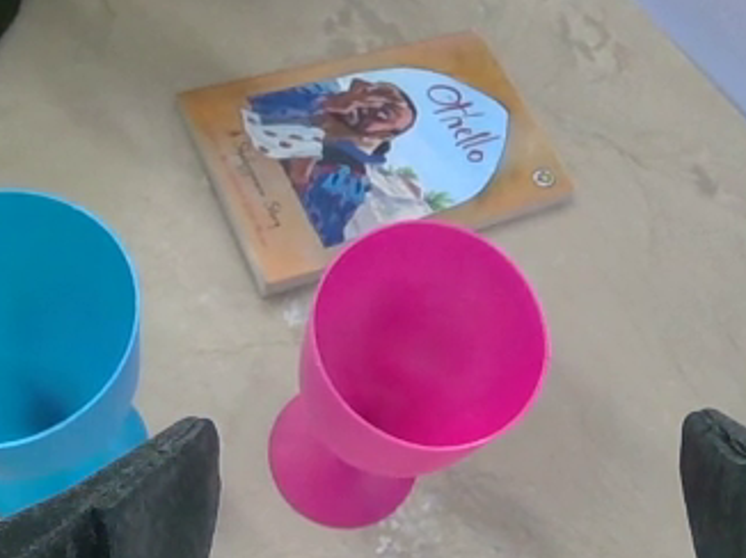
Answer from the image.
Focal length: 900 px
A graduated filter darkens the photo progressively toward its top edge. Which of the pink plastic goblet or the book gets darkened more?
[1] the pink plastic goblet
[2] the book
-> 2
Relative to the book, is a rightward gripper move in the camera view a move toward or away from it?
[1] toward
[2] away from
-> 2
